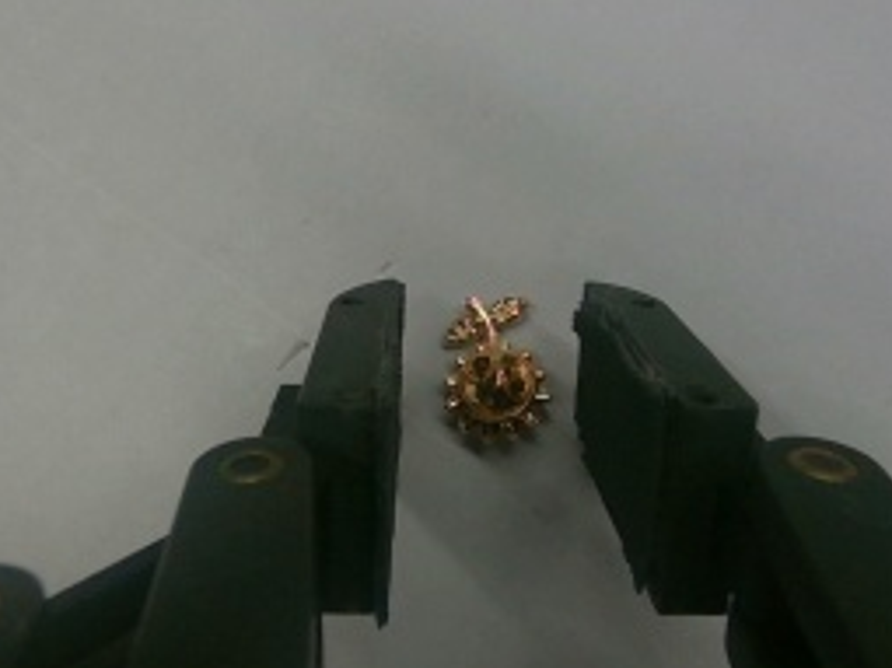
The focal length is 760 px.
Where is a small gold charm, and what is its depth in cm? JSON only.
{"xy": [498, 396], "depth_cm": 10.8}
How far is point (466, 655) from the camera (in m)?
0.101
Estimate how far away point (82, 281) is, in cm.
11.8
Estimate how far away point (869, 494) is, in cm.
6.2
